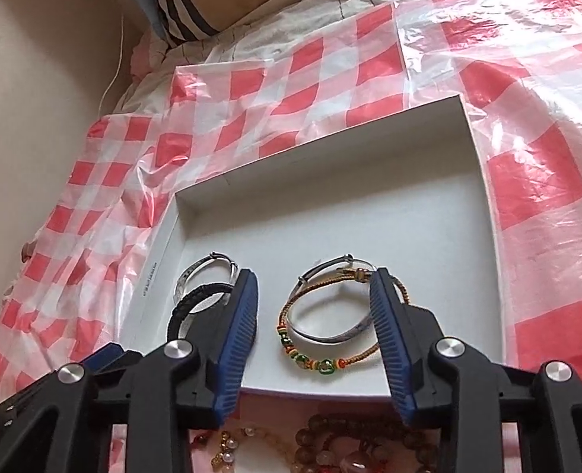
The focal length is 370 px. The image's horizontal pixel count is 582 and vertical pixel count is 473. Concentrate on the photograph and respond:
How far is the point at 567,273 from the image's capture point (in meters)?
0.140

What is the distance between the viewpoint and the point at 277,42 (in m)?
0.594

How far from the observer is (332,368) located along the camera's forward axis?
204mm

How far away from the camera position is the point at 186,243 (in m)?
0.370

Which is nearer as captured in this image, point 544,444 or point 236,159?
point 544,444

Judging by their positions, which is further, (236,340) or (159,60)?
(159,60)

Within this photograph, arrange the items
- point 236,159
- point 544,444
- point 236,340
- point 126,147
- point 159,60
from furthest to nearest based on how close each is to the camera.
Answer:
point 159,60 > point 126,147 > point 236,159 > point 236,340 > point 544,444

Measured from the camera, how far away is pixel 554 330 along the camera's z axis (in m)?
0.135

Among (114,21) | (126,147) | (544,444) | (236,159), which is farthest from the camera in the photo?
(114,21)

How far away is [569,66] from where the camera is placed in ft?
0.628

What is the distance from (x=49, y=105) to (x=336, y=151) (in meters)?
0.916

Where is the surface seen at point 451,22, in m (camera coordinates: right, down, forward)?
(0.175, -0.231, 0.321)

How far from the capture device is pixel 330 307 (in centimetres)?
23.2

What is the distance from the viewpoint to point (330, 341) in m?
0.215

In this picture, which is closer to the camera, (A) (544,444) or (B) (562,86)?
(A) (544,444)

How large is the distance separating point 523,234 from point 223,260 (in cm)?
23.9

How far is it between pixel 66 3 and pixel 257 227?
1102 mm

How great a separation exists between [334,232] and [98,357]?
0.675ft

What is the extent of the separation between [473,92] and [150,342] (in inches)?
14.01

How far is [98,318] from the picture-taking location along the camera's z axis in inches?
14.57

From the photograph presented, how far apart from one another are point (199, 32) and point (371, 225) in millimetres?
806

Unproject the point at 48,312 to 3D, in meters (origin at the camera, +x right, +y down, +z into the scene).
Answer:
(-0.370, 0.127, 0.463)

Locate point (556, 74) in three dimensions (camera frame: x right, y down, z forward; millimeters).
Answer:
(194, -113, 195)
